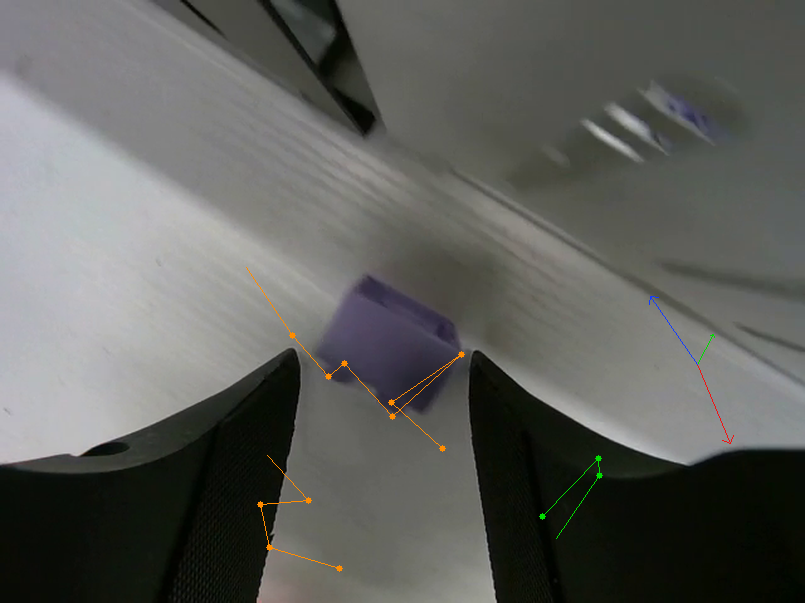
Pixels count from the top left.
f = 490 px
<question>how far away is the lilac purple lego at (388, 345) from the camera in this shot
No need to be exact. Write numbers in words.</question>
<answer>Five inches.</answer>
